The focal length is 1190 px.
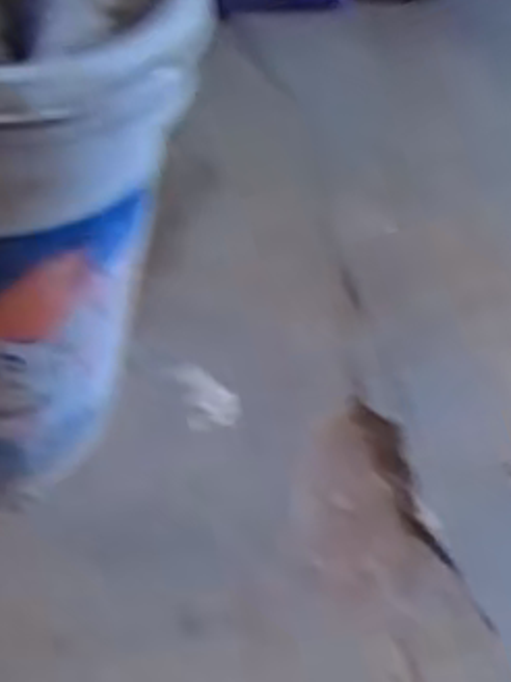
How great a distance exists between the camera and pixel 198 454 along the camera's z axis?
3.127 ft

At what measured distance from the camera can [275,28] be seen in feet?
4.884

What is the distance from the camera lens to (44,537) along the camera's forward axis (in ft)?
2.845

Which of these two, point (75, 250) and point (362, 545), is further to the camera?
point (362, 545)

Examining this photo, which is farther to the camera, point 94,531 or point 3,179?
point 94,531

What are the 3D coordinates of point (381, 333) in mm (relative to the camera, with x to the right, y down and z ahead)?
(115, -6, 1107)

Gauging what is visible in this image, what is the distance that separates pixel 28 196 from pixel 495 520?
1.593 ft

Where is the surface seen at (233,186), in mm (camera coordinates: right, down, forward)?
(-23, -156, 1234)

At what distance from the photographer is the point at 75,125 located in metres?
0.656

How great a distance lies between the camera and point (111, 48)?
2.210 feet

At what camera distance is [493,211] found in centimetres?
126.9

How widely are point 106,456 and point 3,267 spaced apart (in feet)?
0.834

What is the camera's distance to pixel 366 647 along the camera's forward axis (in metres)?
0.849

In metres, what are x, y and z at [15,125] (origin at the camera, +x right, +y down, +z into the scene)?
(-0.127, -0.113, 0.637)

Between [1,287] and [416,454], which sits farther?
[416,454]

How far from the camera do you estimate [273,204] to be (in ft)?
4.079

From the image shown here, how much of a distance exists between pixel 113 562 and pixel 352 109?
682 mm

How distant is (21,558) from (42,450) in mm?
81

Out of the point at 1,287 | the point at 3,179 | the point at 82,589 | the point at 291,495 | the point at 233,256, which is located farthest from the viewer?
the point at 233,256

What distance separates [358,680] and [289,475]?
0.622 feet

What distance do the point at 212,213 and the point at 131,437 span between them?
35.3 cm

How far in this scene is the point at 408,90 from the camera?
1408 mm

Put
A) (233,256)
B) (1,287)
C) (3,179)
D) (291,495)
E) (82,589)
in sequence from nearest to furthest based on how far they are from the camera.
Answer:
(3,179), (1,287), (82,589), (291,495), (233,256)
